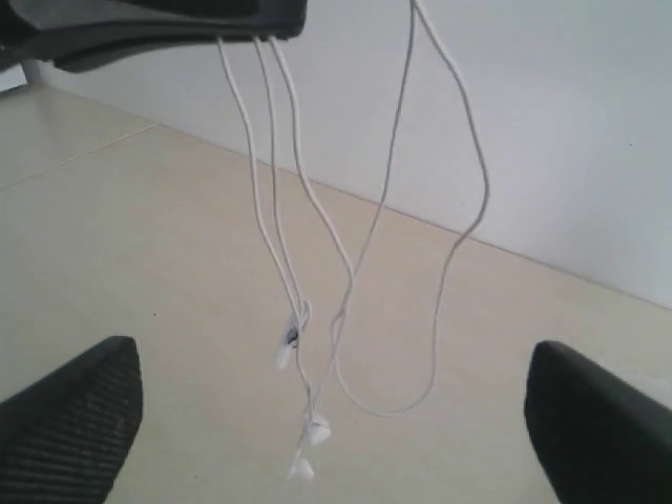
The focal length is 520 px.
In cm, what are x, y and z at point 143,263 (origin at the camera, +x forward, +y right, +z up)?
(64.2, -23.6, -3.9)

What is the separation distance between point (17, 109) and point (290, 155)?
25.71 inches

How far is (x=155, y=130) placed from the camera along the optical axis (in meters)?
0.967

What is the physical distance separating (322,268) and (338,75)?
0.821 feet

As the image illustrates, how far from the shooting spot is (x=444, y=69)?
0.573m

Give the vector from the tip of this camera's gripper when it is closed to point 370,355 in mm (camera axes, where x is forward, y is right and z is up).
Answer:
(393, 36, -91)

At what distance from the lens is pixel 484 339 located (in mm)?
524

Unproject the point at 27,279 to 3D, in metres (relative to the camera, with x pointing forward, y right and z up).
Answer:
(0.621, -0.364, -0.057)

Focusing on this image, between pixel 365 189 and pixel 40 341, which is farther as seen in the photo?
pixel 365 189

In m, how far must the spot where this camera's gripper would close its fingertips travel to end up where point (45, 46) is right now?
0.104

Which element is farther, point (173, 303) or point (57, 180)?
point (57, 180)

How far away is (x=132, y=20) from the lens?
12.7 cm

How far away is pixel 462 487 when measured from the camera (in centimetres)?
40.3

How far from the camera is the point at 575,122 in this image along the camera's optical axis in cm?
51.5

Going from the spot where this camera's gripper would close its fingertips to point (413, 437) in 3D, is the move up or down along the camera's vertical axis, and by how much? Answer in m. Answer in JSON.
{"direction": "down", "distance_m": 0.142}

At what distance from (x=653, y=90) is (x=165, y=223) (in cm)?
58.5

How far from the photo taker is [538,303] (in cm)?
56.4

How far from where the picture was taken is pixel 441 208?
2.211 feet

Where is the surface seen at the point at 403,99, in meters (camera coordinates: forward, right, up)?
(0.624, 0.083, 0.160)

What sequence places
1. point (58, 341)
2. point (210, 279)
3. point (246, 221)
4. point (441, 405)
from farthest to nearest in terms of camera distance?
1. point (246, 221)
2. point (210, 279)
3. point (58, 341)
4. point (441, 405)

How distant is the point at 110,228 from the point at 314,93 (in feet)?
1.089

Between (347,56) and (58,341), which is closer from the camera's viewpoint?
(58,341)

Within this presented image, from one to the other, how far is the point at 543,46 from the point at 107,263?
54.6 centimetres

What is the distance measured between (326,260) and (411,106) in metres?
0.214

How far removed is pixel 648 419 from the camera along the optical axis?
0.275 feet

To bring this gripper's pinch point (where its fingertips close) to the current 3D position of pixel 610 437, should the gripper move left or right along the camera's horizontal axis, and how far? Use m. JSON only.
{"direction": "right", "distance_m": 0.048}

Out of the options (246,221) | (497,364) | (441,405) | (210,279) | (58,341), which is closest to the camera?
(441,405)
